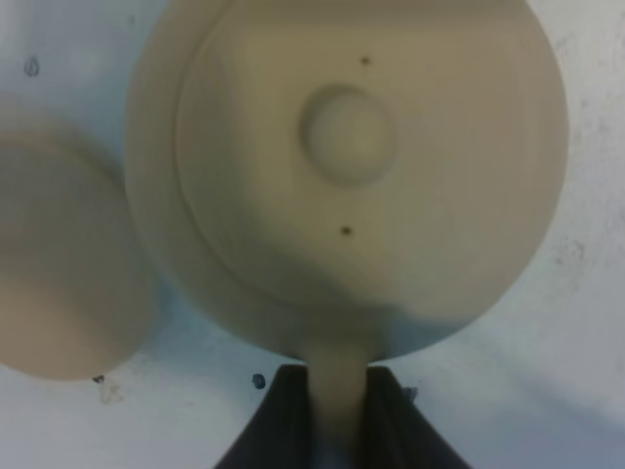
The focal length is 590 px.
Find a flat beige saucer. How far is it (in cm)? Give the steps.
Pixel: (59, 275)
Edge pixels: (78, 153), (78, 377)
Span in the image = 377 - 153 = 224 px
Actual span ≈ 9.7 cm
Depth = focal length × actual span / span in the image = 590 × 9.7 / 224 = 25.5 cm
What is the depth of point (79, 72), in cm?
22.1
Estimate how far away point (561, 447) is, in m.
0.25
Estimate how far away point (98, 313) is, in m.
0.25
